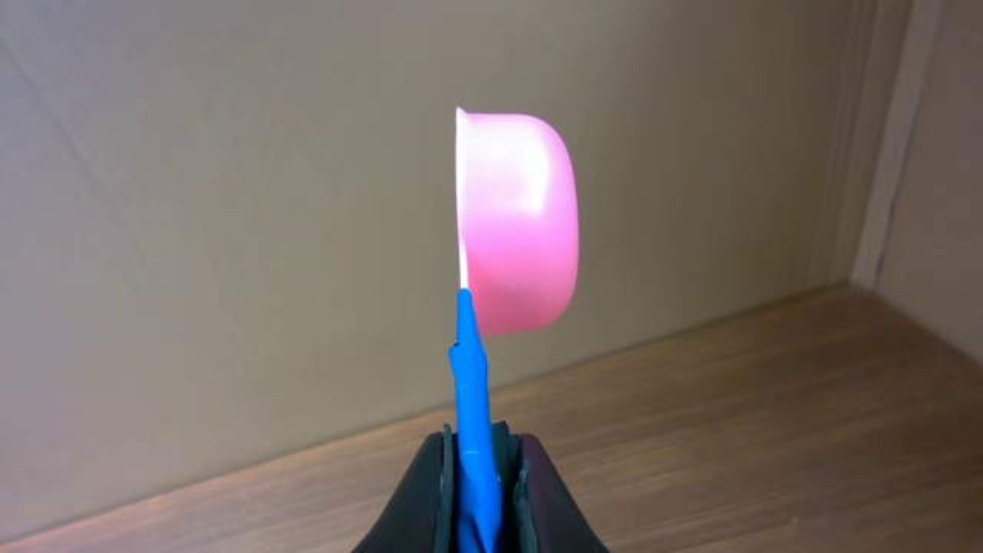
Question: Find the true width of the pink scoop. (Unit: centimeters)
Answer: 3.1 cm.

Question: The pink scoop is how far from the camera?
Options: 26.5 cm | 2.9 cm | 6.1 cm | 12.7 cm
Answer: 12.7 cm

Question: Please, the length of the pink scoop?
Options: 4.0 cm | 5.9 cm
Answer: 5.9 cm

